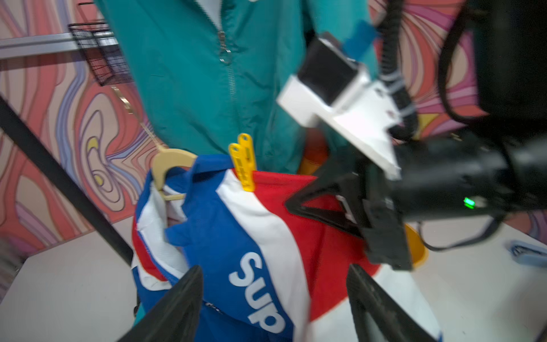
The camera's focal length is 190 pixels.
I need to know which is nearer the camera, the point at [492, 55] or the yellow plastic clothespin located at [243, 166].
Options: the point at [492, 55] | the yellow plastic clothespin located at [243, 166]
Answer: the point at [492, 55]
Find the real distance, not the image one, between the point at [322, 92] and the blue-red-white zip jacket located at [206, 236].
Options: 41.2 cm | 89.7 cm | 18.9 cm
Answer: 18.9 cm
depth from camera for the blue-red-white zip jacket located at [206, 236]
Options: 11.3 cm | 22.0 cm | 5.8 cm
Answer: 22.0 cm
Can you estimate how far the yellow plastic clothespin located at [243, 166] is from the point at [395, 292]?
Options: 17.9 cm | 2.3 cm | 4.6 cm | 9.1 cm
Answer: 17.9 cm
